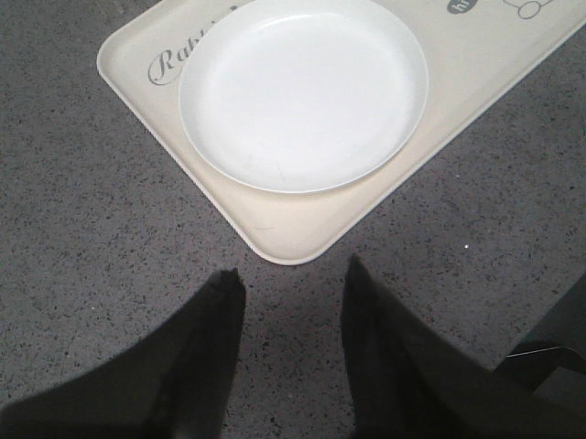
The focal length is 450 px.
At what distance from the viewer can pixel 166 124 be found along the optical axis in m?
0.36

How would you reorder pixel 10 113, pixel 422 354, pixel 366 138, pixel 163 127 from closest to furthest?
pixel 422 354 → pixel 366 138 → pixel 163 127 → pixel 10 113

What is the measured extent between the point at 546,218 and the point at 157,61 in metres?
0.32

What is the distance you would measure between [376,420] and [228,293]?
0.04 m

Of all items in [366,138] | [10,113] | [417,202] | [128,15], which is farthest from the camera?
[128,15]

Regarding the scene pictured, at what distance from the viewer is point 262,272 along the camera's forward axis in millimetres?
298

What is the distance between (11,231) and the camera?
33.4 centimetres

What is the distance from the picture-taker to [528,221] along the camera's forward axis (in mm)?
290

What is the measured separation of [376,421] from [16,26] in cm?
48.7

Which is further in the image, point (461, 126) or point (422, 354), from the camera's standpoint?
point (461, 126)

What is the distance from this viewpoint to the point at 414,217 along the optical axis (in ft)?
0.98

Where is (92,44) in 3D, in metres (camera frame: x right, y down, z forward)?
(-0.182, -0.140, 0.408)

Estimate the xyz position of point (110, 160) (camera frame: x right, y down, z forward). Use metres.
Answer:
(-0.143, -0.030, 0.351)

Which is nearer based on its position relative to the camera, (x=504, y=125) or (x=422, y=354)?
(x=422, y=354)

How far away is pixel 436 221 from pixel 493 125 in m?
0.09

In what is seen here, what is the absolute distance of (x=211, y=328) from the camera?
0.09m

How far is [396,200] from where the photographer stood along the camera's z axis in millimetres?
307

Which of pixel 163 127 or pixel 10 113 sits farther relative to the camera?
pixel 10 113

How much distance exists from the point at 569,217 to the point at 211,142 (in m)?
0.25

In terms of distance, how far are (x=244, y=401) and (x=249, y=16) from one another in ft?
0.96

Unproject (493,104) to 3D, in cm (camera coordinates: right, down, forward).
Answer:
(14.5, -6.9, 32.9)

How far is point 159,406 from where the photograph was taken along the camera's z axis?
2.51 inches

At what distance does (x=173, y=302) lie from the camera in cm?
29.7
